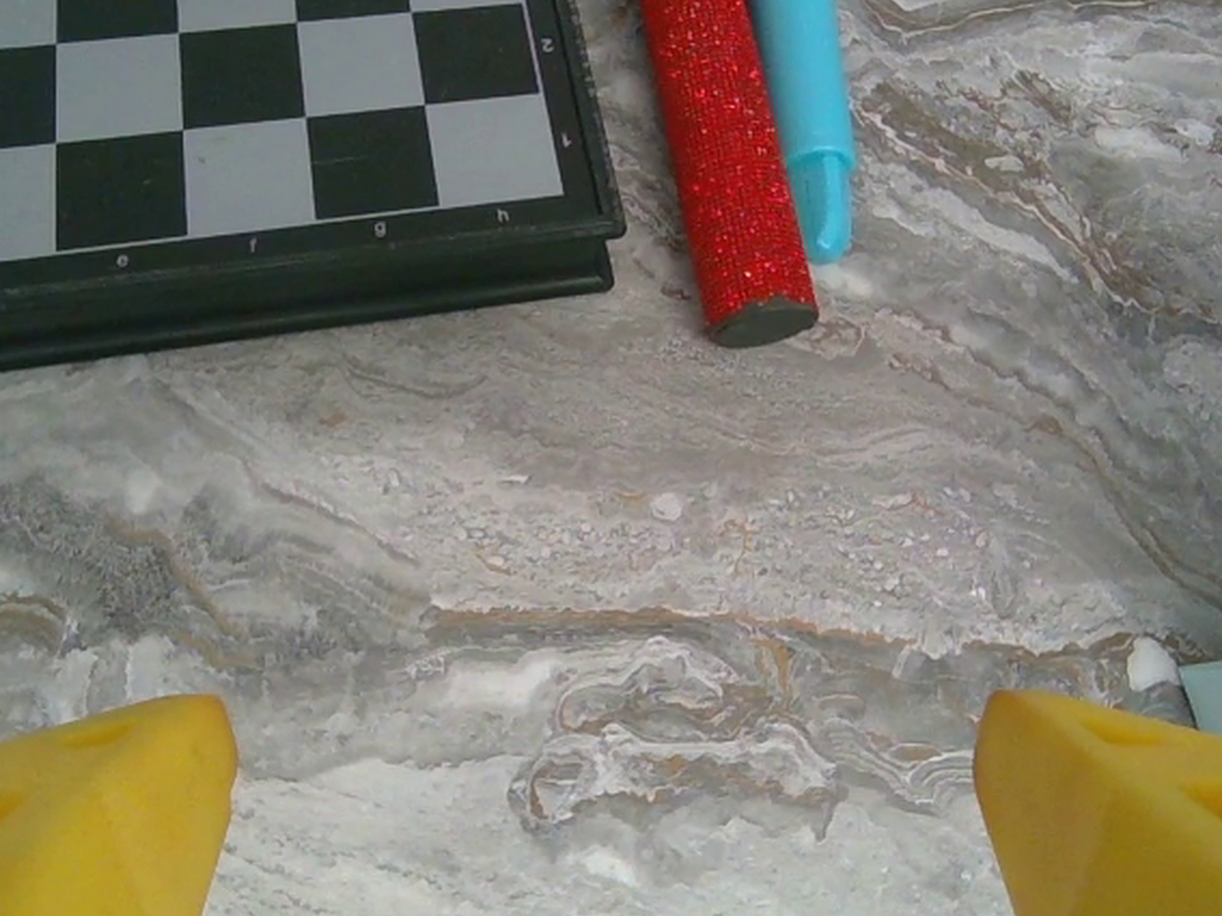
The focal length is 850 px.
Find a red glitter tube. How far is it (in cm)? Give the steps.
Location: (701, 37)
Endpoints: (667, 132), (770, 110)
Apparent size = sqrt((770 - 667)^2 + (132 - 110)^2) = 105 px
True size ≈ 3.8 cm
Distance = focal length * true size / apparent size = 850 * 3.8 / 105 = 30.8 cm
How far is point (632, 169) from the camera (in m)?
0.335
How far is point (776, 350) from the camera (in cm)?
31.8
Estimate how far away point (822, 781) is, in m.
0.274
